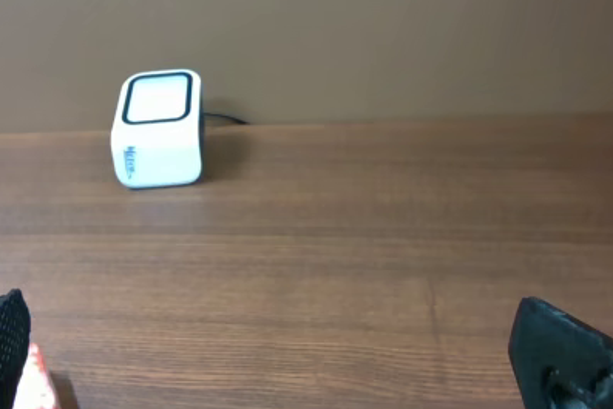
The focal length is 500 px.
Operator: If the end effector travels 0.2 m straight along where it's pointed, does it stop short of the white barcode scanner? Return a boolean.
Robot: true
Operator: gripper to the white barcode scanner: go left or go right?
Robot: left
